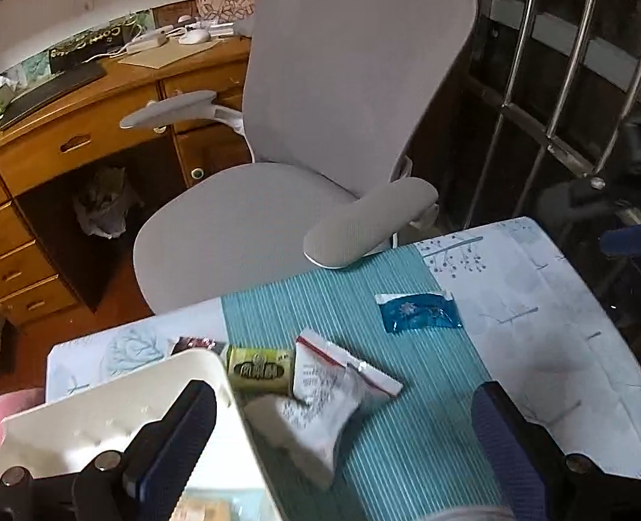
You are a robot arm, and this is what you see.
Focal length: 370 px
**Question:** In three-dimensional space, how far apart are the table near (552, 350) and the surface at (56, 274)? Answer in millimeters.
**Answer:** 1255 millimetres

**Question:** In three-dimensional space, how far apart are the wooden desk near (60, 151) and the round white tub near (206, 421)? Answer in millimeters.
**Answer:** 926 millimetres

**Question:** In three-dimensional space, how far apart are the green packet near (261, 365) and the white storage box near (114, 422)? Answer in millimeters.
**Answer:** 145 millimetres

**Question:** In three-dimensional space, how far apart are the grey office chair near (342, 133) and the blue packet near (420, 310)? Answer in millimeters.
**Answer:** 405 millimetres

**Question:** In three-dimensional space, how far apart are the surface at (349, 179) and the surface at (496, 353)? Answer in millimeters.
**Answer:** 475 millimetres

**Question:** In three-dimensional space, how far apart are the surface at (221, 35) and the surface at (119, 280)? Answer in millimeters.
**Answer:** 923 millimetres

